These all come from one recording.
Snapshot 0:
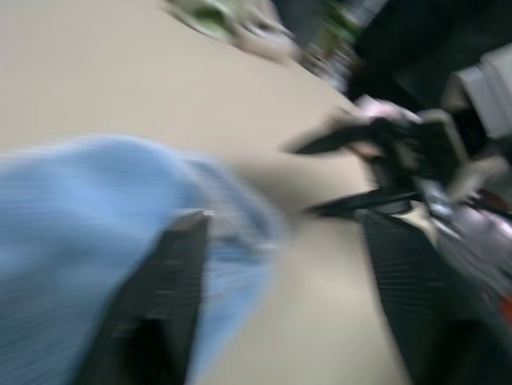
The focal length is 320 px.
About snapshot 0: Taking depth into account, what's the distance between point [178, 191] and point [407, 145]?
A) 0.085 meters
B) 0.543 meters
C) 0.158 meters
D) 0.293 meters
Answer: C
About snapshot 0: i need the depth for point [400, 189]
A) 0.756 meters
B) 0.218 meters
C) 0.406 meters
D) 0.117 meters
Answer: B
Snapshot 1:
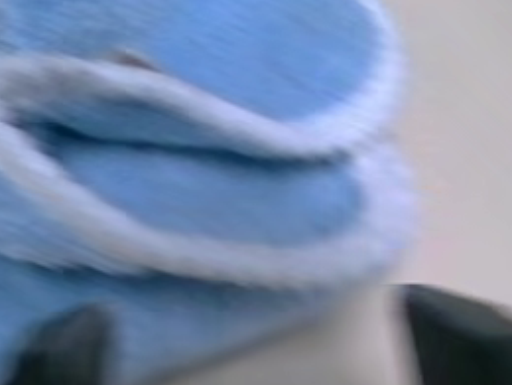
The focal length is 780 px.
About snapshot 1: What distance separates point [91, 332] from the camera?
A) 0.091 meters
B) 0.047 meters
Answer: A
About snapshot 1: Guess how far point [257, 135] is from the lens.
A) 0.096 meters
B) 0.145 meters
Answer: B
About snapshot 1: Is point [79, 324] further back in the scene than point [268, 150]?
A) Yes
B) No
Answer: B
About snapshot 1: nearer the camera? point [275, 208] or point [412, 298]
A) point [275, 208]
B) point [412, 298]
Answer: B
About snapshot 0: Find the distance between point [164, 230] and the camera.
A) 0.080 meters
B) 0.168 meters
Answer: A
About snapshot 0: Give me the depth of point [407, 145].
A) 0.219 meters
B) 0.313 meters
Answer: A
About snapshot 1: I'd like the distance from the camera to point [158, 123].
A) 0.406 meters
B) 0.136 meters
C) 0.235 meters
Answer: B
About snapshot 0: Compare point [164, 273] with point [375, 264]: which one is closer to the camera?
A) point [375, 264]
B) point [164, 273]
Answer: B
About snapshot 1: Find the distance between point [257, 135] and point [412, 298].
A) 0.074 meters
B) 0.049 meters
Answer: B
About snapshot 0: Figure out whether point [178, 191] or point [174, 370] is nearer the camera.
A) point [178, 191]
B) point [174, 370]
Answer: B
